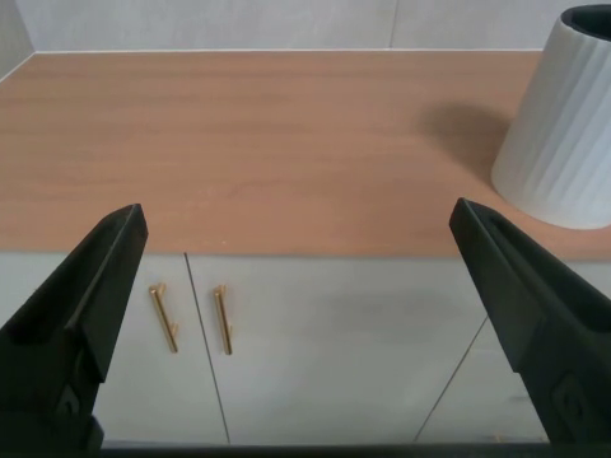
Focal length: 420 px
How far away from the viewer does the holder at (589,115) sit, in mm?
425 millimeters.

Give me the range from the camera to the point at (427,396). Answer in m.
0.789 meters.

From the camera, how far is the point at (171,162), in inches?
22.8 inches.

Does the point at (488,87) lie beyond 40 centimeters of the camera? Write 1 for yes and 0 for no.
1

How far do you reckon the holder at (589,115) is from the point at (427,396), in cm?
56.1 centimeters.

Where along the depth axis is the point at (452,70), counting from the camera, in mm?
866 millimeters.

